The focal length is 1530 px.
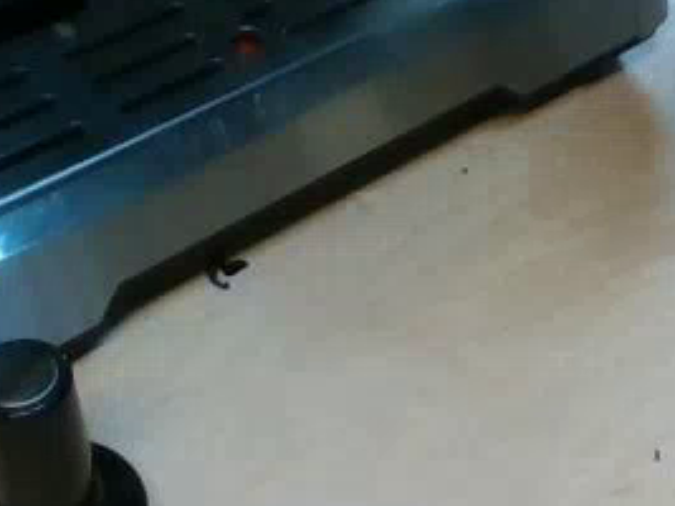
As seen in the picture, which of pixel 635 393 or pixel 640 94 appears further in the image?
pixel 640 94

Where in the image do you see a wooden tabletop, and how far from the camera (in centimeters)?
(610, 444), 43.5 centimeters

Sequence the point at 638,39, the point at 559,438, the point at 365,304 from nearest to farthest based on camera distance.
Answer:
the point at 559,438
the point at 365,304
the point at 638,39

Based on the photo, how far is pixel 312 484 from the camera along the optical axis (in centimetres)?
42.5

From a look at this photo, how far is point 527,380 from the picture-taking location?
0.451 m

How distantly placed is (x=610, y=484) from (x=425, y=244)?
10.5 centimetres

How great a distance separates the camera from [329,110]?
1.529 feet

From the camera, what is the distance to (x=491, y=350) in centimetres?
45.9

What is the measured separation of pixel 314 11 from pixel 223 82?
0.044 m

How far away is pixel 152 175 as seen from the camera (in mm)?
437

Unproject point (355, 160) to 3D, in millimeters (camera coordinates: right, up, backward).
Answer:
(6, 31, -515)

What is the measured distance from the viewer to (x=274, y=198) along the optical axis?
0.467 metres

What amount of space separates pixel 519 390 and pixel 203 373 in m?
0.093

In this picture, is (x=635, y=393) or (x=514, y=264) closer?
(x=635, y=393)

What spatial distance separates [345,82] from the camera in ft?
1.537

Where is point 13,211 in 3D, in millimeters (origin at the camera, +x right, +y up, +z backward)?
(-88, 11, -423)

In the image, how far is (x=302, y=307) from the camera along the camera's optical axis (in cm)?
47.1

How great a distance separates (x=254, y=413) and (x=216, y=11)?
130 millimetres
